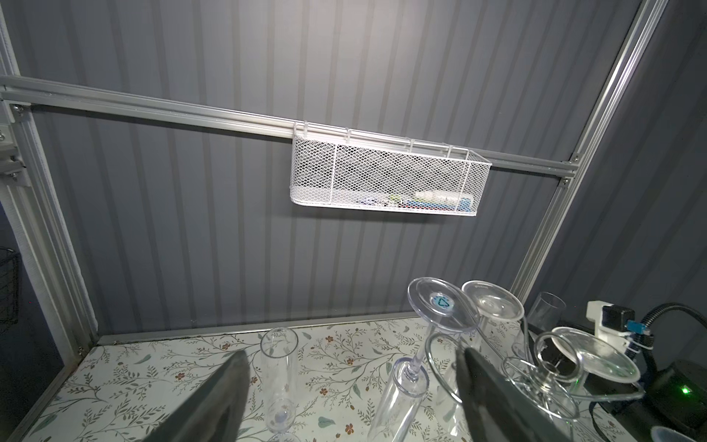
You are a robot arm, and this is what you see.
Prompt: Please work out how wide the white basket located at (344, 175) is.
A: 11.0 cm
B: 6.2 cm
C: 19.5 cm
Response: A

